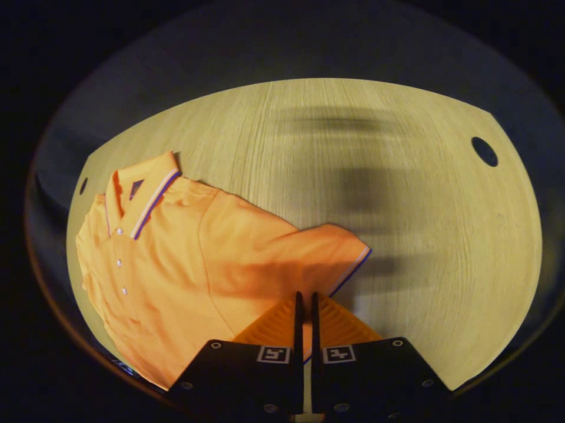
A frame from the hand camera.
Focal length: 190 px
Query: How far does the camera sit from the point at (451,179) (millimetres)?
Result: approximately 131 mm
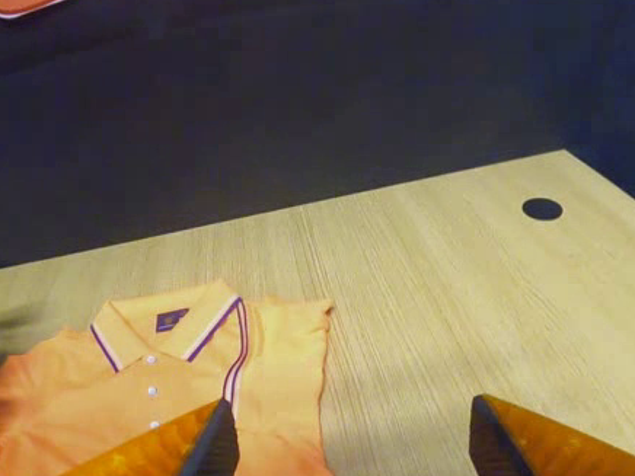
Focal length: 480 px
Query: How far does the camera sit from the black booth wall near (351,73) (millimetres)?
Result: approximately 502 mm
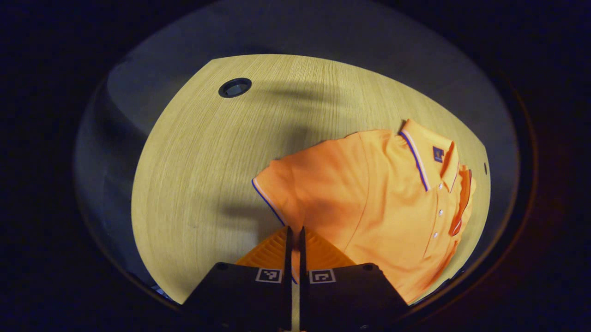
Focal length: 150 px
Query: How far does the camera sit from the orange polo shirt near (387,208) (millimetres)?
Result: approximately 140 mm
